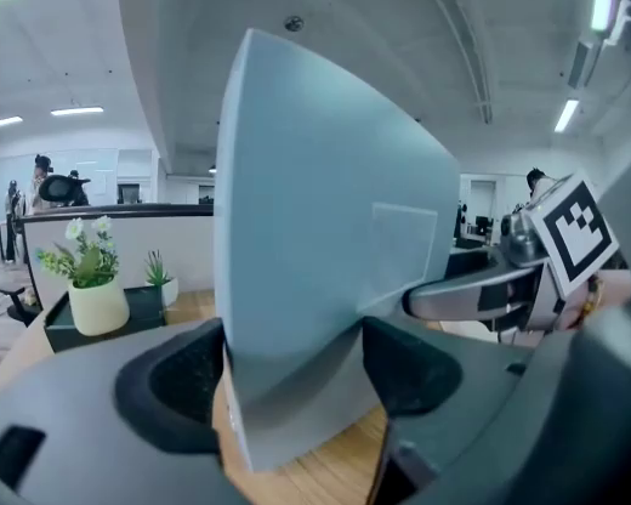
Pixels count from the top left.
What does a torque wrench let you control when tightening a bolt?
How much turning force is applied

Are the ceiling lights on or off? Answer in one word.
On

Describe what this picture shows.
A gripper holds a pale blue-white, flat, box-like object over a wooden table in an office-like room, with potted plants to the left and another gripper bearing a black-and-white marker to the right.

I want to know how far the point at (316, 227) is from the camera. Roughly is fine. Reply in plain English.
The depth is 7 cm.

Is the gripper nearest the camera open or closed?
It is partly open, with its jaws on either side of a pale box-like object.

